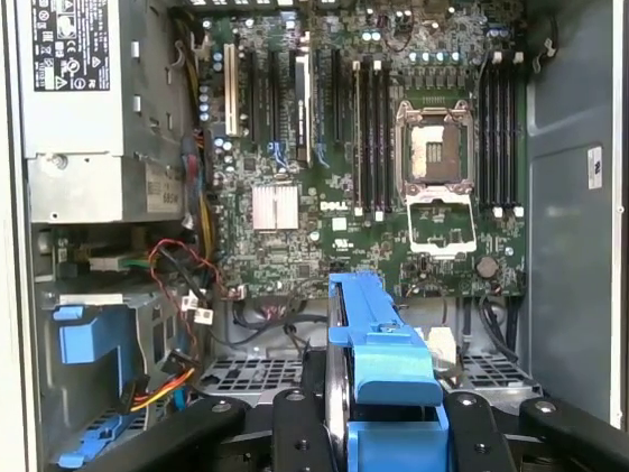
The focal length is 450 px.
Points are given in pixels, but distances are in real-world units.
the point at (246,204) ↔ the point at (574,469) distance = 14.9 inches
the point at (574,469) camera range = 3.9 inches
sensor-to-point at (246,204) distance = 17.5 inches
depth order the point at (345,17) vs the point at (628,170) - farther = the point at (345,17)
